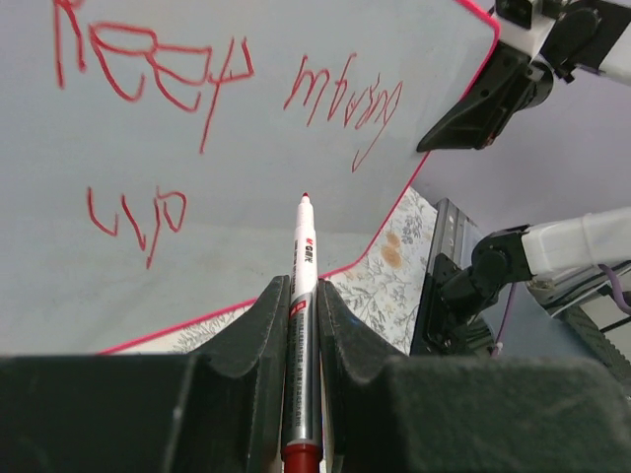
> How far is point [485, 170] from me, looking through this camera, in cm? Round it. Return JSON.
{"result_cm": 74}
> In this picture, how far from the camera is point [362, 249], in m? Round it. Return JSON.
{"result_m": 0.48}
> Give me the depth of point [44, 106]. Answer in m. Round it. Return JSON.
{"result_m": 0.15}
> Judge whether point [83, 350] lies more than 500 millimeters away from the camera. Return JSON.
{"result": false}
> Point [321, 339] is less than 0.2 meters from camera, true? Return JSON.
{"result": true}
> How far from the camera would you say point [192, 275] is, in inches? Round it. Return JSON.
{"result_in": 11}
